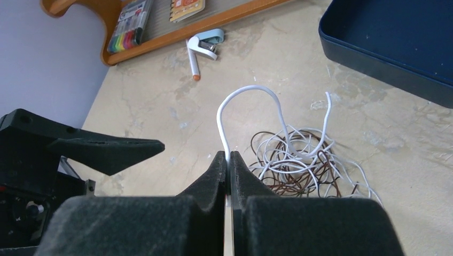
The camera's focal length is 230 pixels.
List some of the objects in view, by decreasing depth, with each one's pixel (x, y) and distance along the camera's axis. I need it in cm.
1. colored marker set: [128, 33], 52.6 cm
2. white marker: [192, 58], 45.1 cm
3. brown cord: [302, 184], 31.6 cm
4. dark blue box: [406, 45], 28.6 cm

